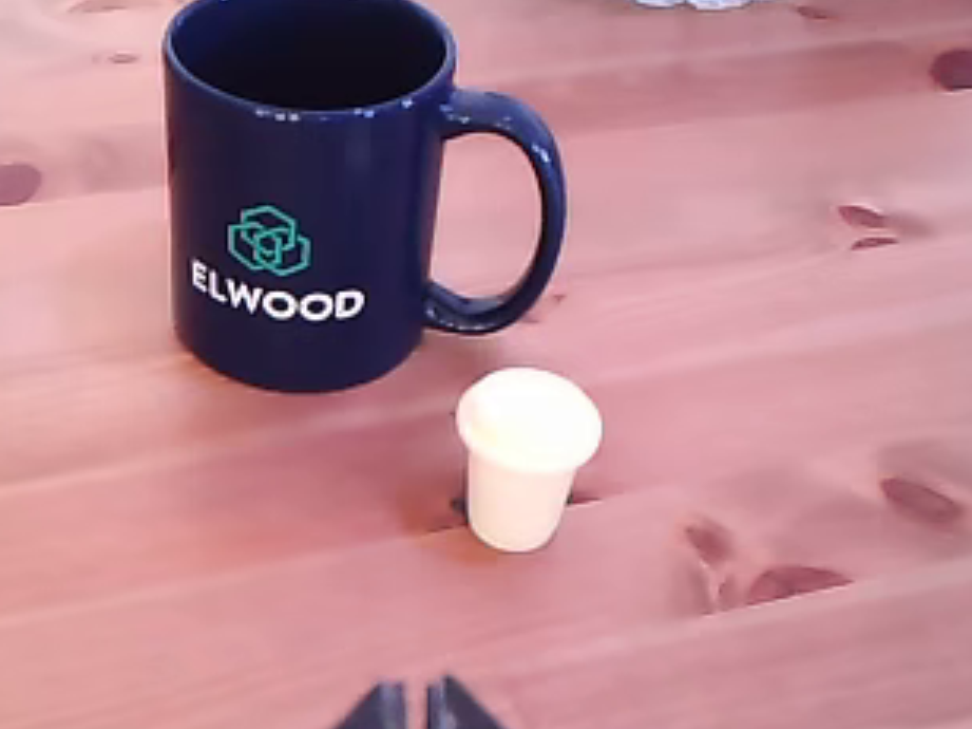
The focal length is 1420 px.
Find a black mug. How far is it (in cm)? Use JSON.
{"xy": [270, 277], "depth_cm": 40.3}
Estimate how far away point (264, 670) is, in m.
0.353
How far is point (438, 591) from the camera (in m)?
0.375
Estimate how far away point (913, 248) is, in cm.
51.0
